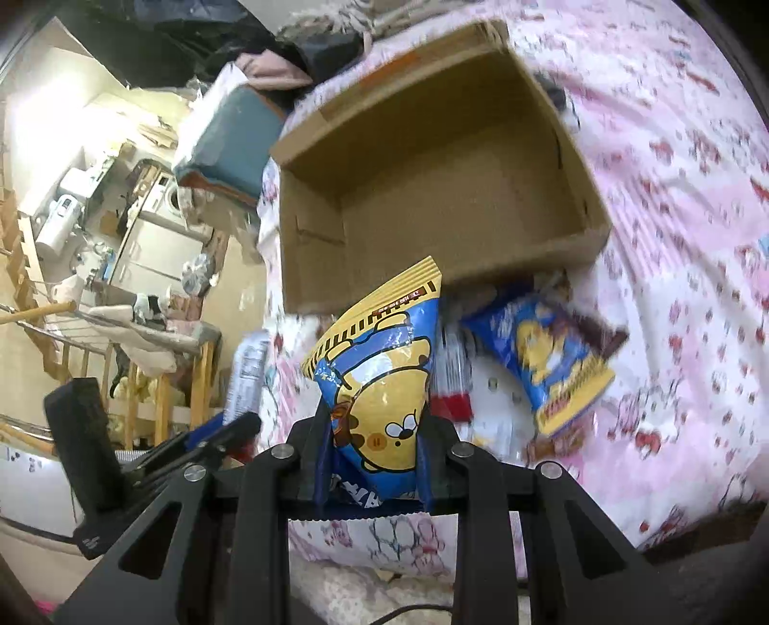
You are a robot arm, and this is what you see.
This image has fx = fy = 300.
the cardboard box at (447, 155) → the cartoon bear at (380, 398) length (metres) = 0.300
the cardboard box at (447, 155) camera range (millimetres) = 291
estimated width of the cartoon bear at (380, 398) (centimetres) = 3.1
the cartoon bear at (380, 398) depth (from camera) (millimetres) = 96
